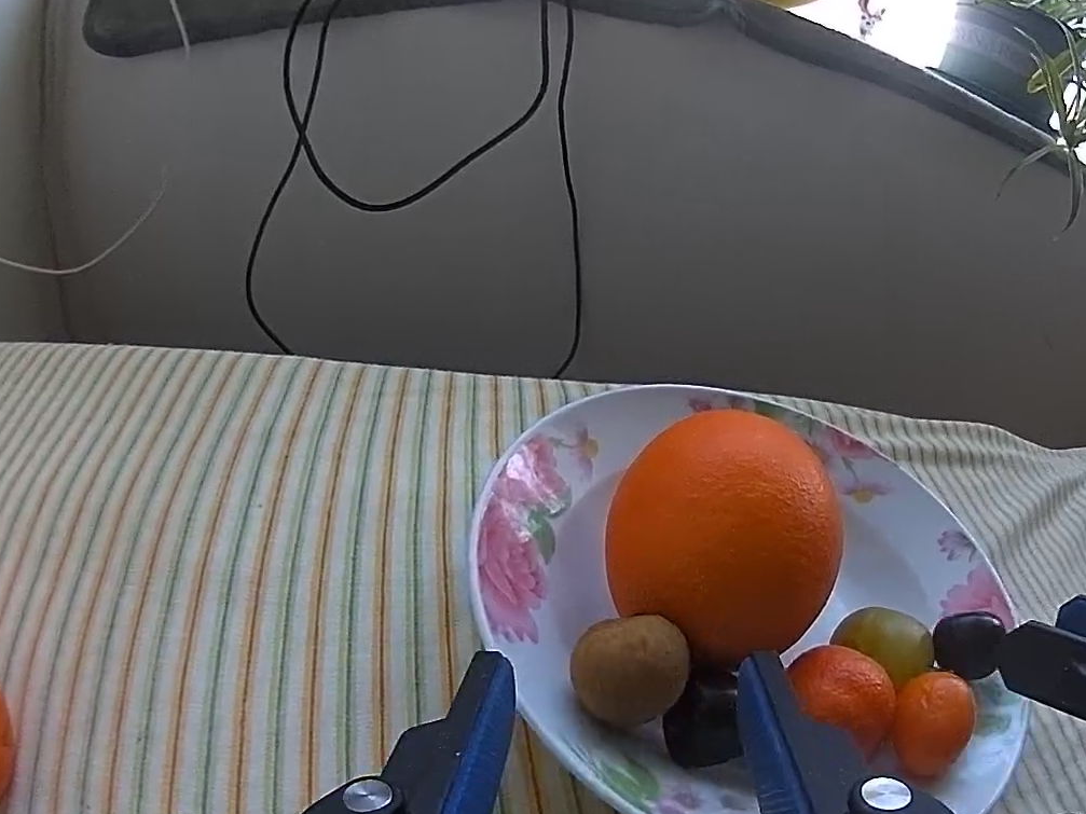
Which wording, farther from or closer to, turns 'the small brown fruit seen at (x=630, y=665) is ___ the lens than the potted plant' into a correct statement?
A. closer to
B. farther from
A
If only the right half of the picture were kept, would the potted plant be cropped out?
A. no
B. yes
A
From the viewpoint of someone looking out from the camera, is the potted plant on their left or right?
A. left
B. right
B
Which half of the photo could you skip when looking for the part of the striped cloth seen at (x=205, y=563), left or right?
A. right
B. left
A
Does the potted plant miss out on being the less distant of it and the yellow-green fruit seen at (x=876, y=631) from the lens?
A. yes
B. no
A
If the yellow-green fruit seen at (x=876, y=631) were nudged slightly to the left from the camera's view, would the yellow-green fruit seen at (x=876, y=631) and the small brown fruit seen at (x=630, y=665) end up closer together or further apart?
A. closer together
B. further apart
A
